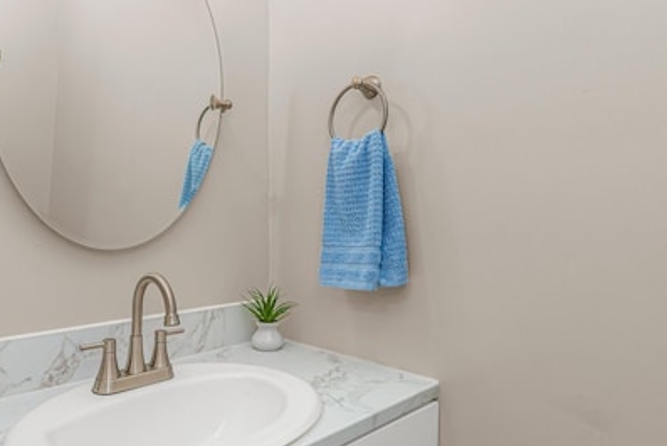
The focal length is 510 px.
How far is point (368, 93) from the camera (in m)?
1.18
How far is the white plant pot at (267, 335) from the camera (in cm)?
134.2
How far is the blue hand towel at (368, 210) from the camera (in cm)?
113.7
